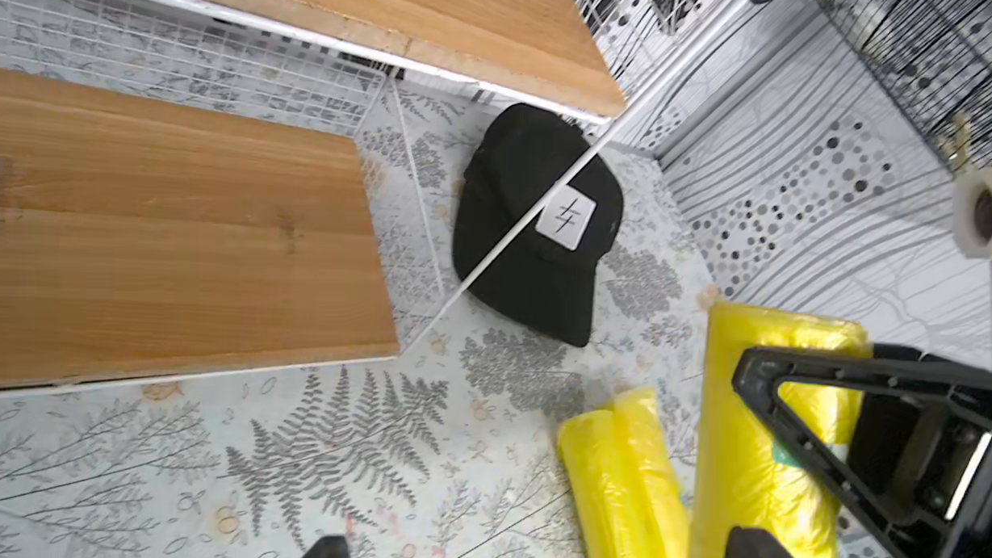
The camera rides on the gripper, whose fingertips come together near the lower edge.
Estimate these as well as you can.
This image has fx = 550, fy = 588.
Query: Determine whether the yellow roll at pixel (609, 496) is within 43 cm of the end-effector fingertips. Return a boolean.
Result: true
Query: What's the distance to the black cap at pixel (538, 280) from the camera position (cm)? Tell me briefly.
Result: It's roughly 50.9 cm from the lens.
Query: left/right distance from the fingertips to the black cap at pixel (538, 280)
Report lengths in cm. Tell me briefly.
Result: My estimate is 0.4 cm to the right.
